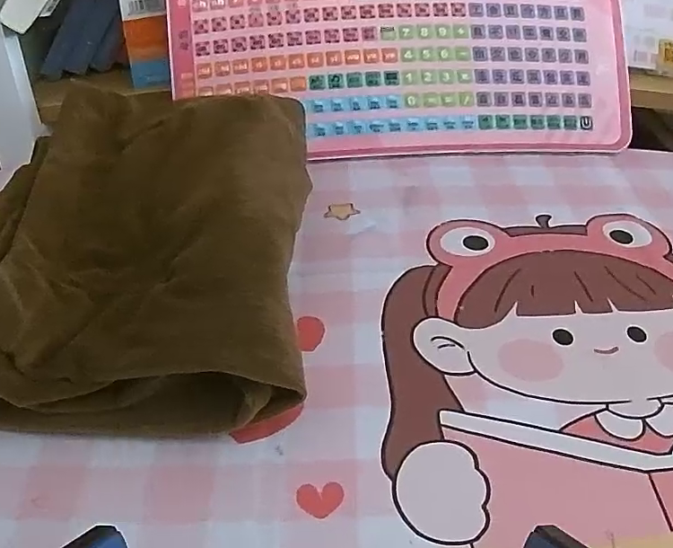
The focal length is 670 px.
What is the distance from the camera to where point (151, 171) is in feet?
1.065

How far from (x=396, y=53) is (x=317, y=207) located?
0.412 ft

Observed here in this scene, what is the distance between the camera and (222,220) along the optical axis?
27.0 cm

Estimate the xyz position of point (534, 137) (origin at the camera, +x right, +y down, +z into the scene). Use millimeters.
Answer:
(134, -96, 440)

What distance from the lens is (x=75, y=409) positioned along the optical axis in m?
0.249

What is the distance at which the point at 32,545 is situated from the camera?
0.691 ft

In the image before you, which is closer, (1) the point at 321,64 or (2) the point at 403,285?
(2) the point at 403,285

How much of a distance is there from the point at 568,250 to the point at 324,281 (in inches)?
5.22

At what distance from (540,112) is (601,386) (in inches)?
9.37

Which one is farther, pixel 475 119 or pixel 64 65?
pixel 64 65

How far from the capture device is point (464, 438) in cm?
24.4

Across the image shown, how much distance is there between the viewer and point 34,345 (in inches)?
9.74

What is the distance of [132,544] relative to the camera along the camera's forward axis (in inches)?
8.30

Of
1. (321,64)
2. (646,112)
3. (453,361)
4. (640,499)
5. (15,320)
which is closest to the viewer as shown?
(640,499)

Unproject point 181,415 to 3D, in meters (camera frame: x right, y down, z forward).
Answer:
(-0.061, 0.054, 0.253)

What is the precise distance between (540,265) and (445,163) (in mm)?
124

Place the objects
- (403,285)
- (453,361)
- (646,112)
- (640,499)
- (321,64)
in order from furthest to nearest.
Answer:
1. (646,112)
2. (321,64)
3. (403,285)
4. (453,361)
5. (640,499)

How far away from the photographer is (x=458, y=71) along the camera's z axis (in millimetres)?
433

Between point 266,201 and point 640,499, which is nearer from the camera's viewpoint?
point 640,499

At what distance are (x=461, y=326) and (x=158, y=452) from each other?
14.3 cm

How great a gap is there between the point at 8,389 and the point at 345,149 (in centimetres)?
27.2

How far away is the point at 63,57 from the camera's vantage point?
0.523 metres

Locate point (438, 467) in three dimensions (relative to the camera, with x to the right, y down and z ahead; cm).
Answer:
(3.7, 6.9, 23.4)
